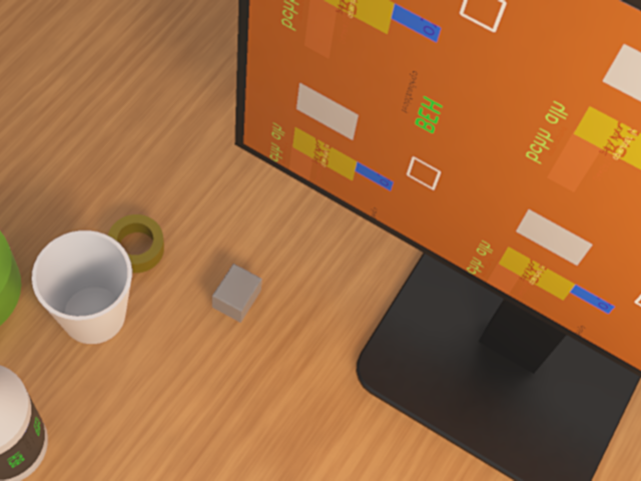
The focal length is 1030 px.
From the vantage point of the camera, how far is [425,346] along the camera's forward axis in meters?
0.90

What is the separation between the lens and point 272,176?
970mm

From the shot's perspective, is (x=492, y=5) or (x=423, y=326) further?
(x=423, y=326)

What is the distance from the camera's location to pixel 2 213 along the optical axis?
0.93 m

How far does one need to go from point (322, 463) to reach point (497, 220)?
27.0 cm

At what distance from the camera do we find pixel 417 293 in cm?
91.9

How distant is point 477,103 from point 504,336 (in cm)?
29.8

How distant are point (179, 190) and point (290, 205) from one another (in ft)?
0.34

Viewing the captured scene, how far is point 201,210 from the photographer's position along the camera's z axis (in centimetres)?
94.7

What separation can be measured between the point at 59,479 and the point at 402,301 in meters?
0.33

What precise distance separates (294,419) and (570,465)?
0.23 meters

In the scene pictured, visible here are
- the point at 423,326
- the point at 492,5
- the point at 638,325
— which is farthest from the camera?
the point at 423,326

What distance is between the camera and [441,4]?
575mm

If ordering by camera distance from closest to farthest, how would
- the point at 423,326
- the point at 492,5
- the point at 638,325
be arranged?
the point at 492,5, the point at 638,325, the point at 423,326

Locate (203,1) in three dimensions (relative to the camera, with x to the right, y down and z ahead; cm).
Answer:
(-12.0, -24.6, 105.4)

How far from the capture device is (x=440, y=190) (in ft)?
2.38

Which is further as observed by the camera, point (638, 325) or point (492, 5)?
point (638, 325)

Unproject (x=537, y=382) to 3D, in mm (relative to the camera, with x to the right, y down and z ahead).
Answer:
(188, 123, 891)

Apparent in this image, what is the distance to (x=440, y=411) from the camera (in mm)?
872

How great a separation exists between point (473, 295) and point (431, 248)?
5.62 inches

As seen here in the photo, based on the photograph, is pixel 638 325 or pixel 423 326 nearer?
pixel 638 325

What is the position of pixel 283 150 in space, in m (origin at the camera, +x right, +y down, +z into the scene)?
(-0.029, -0.070, 0.802)

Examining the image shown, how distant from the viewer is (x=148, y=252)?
0.90 m
